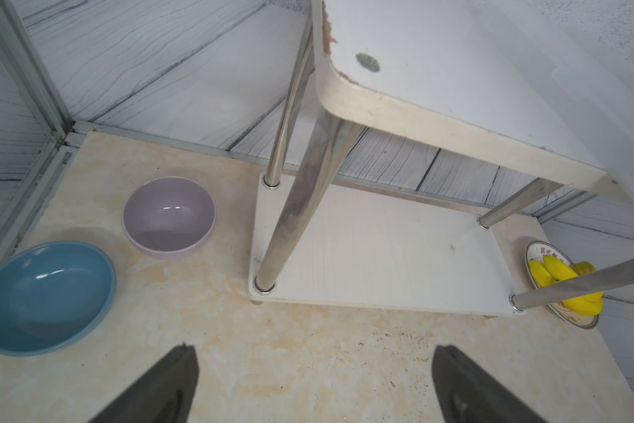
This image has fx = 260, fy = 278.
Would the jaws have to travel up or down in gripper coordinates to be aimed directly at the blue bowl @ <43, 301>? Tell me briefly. You'd move down.
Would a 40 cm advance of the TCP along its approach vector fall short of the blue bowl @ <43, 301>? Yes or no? no
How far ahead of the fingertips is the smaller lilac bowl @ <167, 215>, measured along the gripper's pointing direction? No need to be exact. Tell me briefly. Estimated 27 cm.
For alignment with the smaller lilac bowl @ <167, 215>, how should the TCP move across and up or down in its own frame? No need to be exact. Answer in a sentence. Move the gripper 21 cm to the left and 9 cm down.
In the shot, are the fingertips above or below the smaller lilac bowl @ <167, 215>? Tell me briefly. The fingertips appear below the smaller lilac bowl @ <167, 215> in the shot.
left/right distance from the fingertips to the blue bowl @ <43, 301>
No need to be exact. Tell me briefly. 31 cm to the left or so.
